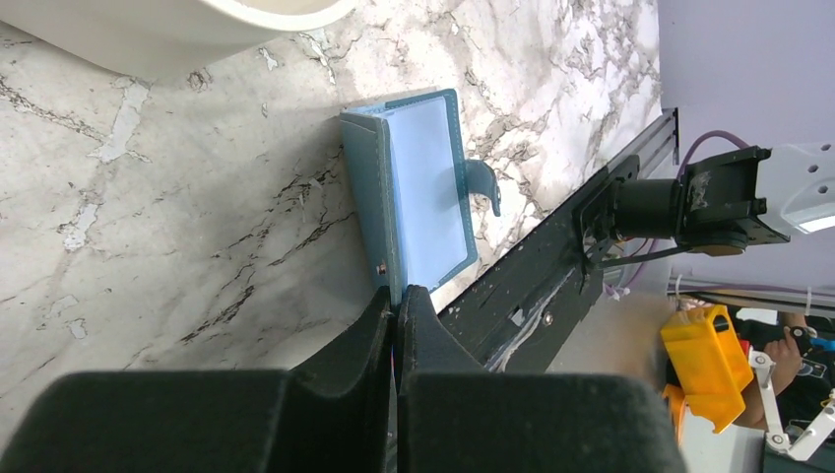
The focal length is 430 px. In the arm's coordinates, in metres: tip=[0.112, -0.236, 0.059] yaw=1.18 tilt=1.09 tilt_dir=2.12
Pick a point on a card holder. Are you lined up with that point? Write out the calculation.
Card holder: pixel (416, 179)
Spot straight below the gripper: (311, 279)
Gap right in the picture ≈ 0.052 m
Gap up in the picture ≈ 0.044 m
Picture right, in the arm's axes = (cos(yaw), sin(yaw)) = (cos(1.18), sin(1.18)) = (0.381, 0.925)
Picture up, in the arm's axes = (-sin(yaw), cos(yaw)) = (-0.925, 0.381)
Move = gap right * picture right + gap up * picture up = 0.052 * (0.381, 0.925) + 0.044 * (-0.925, 0.381) = (-0.021, 0.065) m
Target = tip + move = (0.112, -0.236) + (-0.021, 0.065) = (0.091, -0.171) m
Length of the move = sqrt((-0.021)^2 + 0.065^2) = 0.068 m
Lined up (within 0.02 m)? 0.068 >= 0.02, so no
